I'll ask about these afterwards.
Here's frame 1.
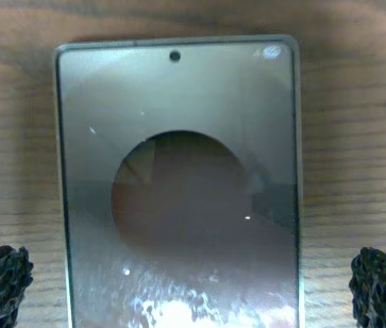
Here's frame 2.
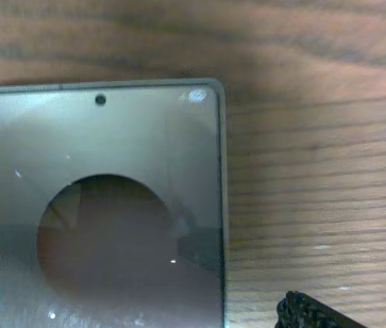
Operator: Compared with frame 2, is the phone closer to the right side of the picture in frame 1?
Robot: yes
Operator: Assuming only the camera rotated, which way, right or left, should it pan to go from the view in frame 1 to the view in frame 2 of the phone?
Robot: right
